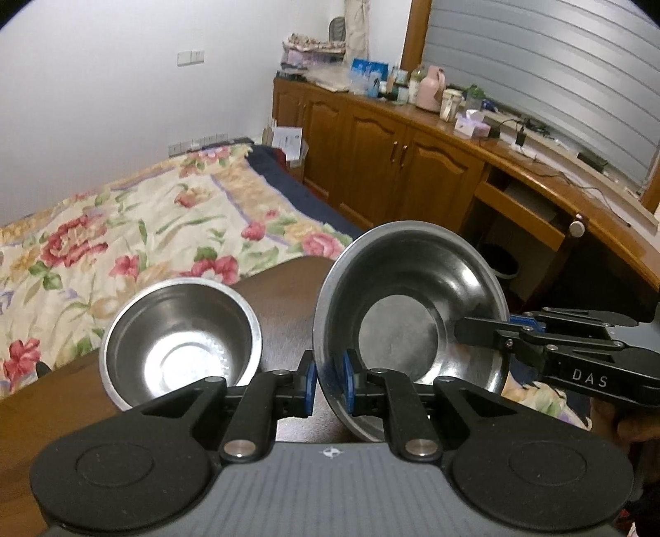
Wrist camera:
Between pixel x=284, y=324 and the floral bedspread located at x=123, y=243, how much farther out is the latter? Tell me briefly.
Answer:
Close to 0.449 metres.
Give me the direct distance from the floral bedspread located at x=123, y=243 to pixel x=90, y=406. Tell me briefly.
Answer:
~0.714 metres
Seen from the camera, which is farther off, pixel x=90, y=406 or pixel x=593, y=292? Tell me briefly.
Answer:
Pixel x=593, y=292, by depth.
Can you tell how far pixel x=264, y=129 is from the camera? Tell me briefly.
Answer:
I'd say 1.817 metres.
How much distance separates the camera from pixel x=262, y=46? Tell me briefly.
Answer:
Maybe 1.532 metres.
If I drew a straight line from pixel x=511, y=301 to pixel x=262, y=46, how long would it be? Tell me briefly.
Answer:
Close to 2.204 metres.
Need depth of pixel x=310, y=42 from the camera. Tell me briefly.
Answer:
Looks like 1.485 metres.
